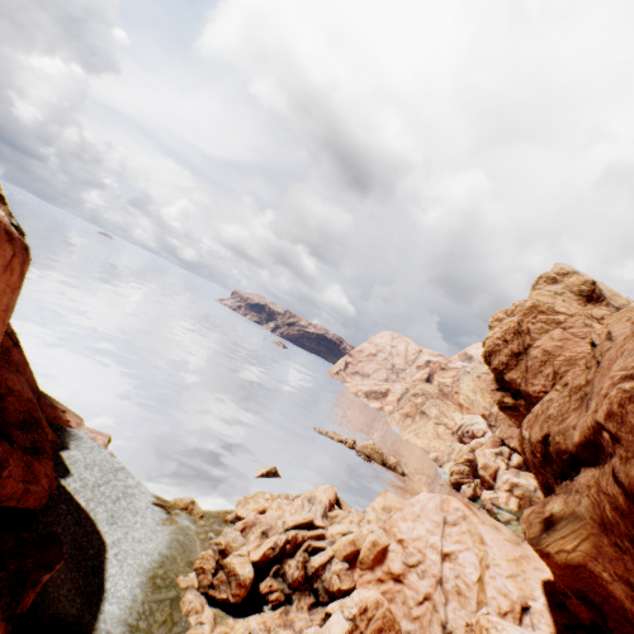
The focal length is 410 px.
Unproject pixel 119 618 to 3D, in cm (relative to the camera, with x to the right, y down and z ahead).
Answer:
(-865, 1336, 1835)

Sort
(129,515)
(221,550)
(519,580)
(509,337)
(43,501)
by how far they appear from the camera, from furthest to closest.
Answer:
(509,337), (129,515), (221,550), (43,501), (519,580)

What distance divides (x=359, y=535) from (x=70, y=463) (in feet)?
62.0

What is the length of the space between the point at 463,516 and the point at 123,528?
1973 centimetres

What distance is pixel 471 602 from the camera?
20.4 m

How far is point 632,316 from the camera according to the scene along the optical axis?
68.1 ft

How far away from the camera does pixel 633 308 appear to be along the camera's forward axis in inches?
852

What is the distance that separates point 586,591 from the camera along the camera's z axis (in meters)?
14.9

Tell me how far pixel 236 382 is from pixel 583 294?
2328 inches

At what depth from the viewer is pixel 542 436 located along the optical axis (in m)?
19.5

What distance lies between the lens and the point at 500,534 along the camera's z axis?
72.9 ft

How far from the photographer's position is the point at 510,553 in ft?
68.6

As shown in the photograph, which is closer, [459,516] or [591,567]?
[591,567]

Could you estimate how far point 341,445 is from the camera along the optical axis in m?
68.3

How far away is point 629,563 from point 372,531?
15458 millimetres

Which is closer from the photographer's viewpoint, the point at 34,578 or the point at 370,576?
the point at 34,578

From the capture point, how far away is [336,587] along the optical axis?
77.3ft

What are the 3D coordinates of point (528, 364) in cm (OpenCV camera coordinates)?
(2623, 596, 4887)

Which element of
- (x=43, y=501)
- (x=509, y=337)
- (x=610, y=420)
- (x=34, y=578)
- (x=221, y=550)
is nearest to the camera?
(x=610, y=420)

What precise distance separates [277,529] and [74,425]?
19.2 meters

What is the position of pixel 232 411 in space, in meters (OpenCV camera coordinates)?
(-11.84, 13.59, 58.57)

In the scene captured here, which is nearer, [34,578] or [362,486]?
[34,578]

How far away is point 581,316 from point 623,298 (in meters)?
17.5
